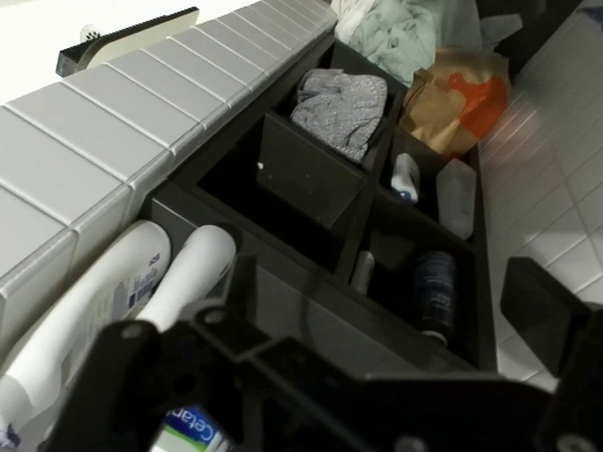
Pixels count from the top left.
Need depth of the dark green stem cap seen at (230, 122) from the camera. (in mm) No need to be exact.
No dark green stem cap in view.
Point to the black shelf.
(311, 314)
